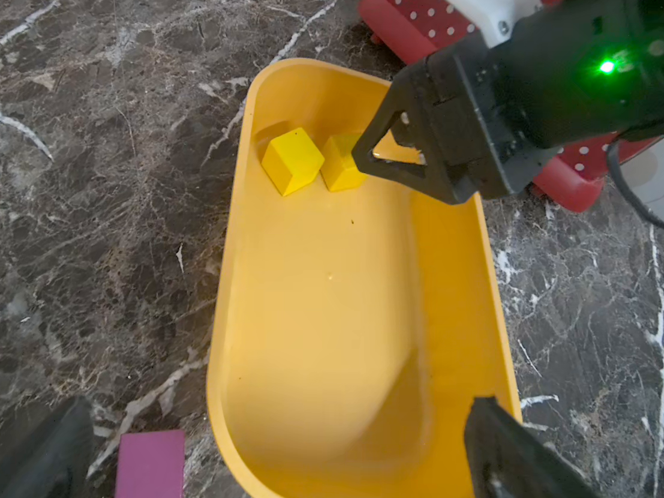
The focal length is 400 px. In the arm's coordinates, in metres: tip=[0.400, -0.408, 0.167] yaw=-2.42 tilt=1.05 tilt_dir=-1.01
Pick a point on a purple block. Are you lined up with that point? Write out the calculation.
Purple block: at (150, 472)
Spot straight below the gripper: (221, 434)
Offset right in the image: about -0.025 m
Offset up in the image: about -0.014 m
Image right, in the arm's axes = (cos(yaw), sin(yaw)) = (cos(-2.42), sin(-2.42)) = (-0.751, -0.661)
Image up, in the arm's axes = (-sin(yaw), cos(yaw)) = (0.661, -0.751)
Move = offset right * image right + offset up * image up = -0.025 * (-0.751, -0.661) + (-0.014) * (0.661, -0.751) = (0.010, 0.027) m
Goal = tip + move = (0.400, -0.408) + (0.010, 0.027) = (0.410, -0.381) m
Distance to move = sqrt(0.010^2 + 0.027^2) = 0.029 m
Lined up (within 0.02 m)? 0.029 >= 0.02, so no
